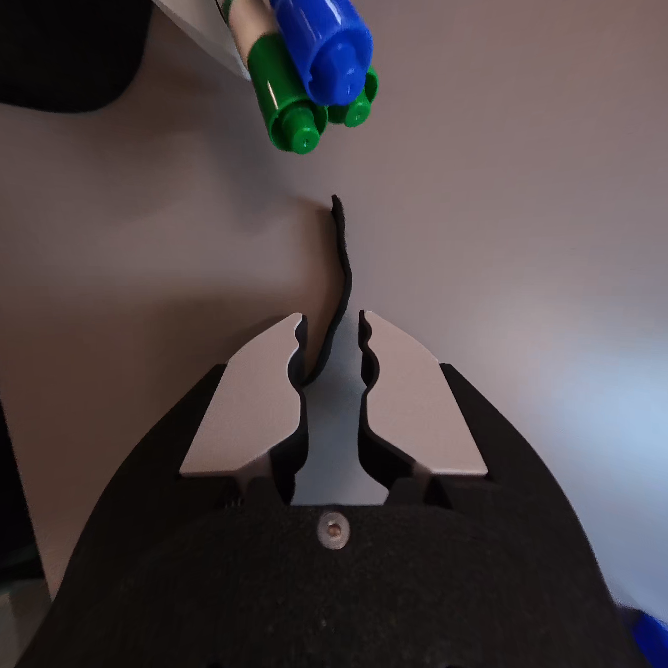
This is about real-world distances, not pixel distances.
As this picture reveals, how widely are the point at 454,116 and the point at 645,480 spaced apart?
0.738 feet

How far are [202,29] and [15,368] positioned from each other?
0.763ft

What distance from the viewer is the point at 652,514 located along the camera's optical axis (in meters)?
0.151

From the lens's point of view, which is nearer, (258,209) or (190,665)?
(190,665)

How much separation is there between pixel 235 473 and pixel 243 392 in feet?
0.083

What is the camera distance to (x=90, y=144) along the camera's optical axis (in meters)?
0.181

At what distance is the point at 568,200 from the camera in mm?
152

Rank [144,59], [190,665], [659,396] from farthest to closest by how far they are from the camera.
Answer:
[144,59] > [659,396] > [190,665]

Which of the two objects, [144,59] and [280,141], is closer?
[280,141]

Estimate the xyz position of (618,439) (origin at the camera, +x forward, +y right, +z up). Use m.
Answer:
(0.152, 0.154, -0.057)

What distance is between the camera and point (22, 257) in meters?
0.188

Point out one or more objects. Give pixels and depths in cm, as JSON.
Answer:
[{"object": "black strap", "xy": [348, 280], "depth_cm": 16.0}]

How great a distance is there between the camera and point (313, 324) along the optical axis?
0.169m

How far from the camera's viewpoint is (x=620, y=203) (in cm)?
14.9

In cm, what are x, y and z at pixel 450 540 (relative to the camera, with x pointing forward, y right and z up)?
(4.8, 2.0, -3.6)

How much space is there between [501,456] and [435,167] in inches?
6.11

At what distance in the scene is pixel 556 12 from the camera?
5.88 inches

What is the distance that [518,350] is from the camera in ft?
0.513
